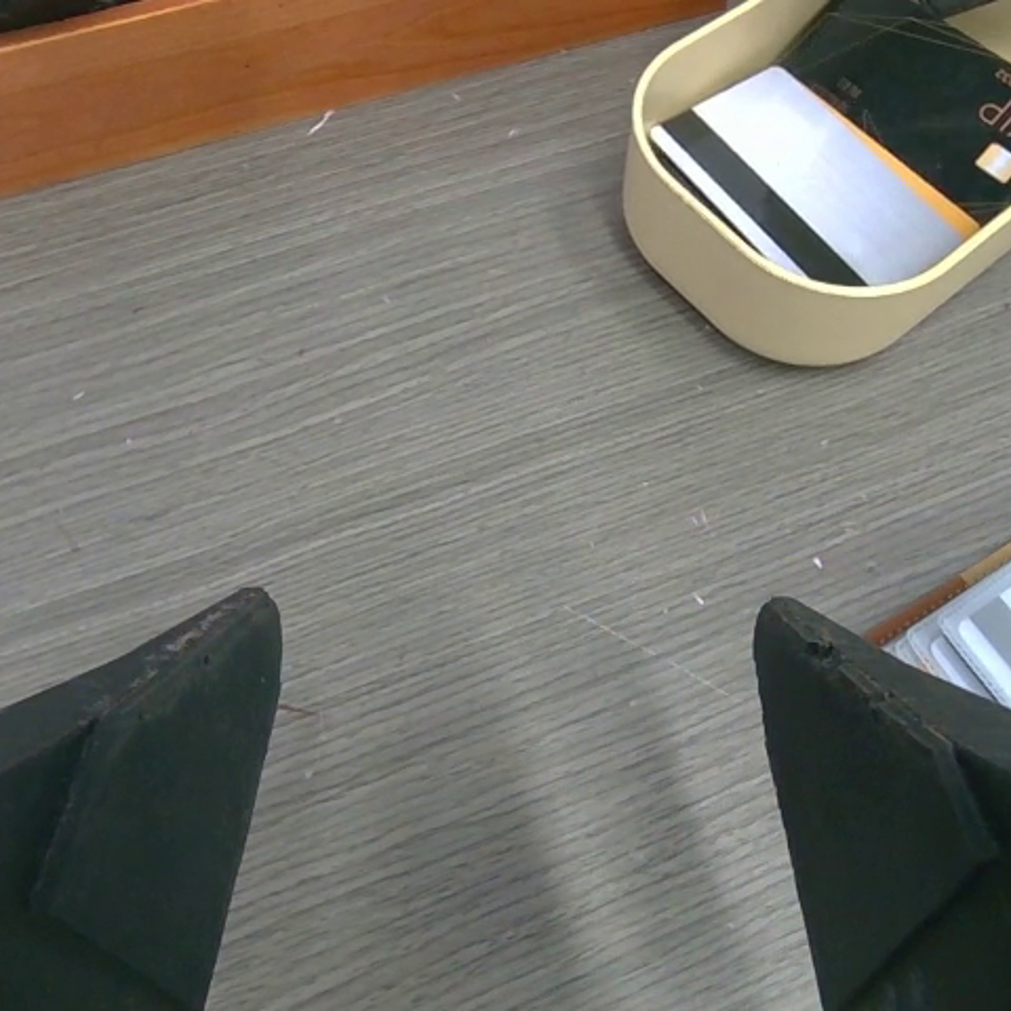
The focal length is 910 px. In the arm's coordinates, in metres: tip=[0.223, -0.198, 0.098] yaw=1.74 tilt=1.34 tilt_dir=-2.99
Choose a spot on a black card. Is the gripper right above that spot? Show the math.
Black card: pixel (961, 114)
Where the gripper would land: (503, 735)
Offset right in the picture ≈ 0.144 m
Offset up in the picture ≈ 0.192 m
Picture right, in the arm's axes = (cos(yaw), sin(yaw)) = (cos(1.74), sin(1.74)) = (-0.168, 0.986)
Picture up, in the arm's axes = (-sin(yaw), cos(yaw)) = (-0.986, -0.168)
Move = offset right · picture right + offset up · picture up = 0.144 · (-0.168, 0.986) + 0.192 · (-0.986, -0.168) = (-0.214, 0.110) m
New position = tip + move = (0.223, -0.198) + (-0.214, 0.110) = (0.009, -0.088) m
Length of the move = √((-0.214)² + 0.110²) = 0.241 m
Lined up (within 0.02 m)? 0.241 ≥ 0.02, so no
